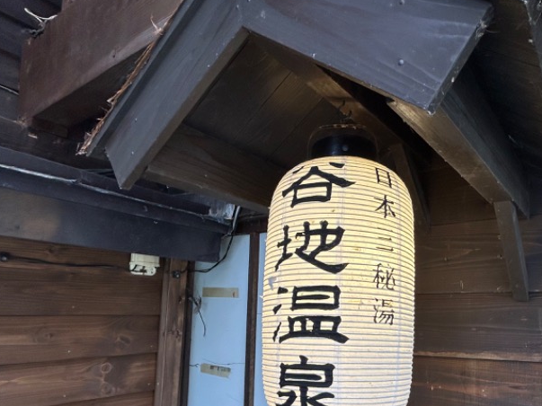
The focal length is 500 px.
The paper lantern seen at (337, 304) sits 921 mm from the camera.
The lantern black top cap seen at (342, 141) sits 1012 mm from the camera.
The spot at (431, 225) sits 1417 mm from the camera.
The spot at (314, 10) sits 751 mm from the camera.
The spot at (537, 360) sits 1202 mm from the camera.
